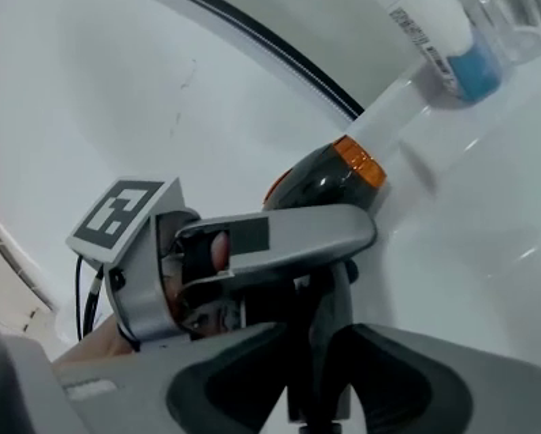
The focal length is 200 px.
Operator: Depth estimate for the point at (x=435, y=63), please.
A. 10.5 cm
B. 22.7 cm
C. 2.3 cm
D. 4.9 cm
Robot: A. 10.5 cm
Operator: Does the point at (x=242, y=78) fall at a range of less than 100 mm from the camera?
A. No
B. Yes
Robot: A. No
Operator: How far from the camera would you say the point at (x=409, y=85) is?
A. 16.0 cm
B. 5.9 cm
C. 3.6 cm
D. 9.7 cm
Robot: A. 16.0 cm
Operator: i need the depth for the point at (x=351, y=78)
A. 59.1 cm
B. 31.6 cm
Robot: B. 31.6 cm
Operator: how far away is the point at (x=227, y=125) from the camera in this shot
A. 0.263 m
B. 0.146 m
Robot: A. 0.263 m
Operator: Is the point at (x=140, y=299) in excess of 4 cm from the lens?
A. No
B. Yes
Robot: B. Yes
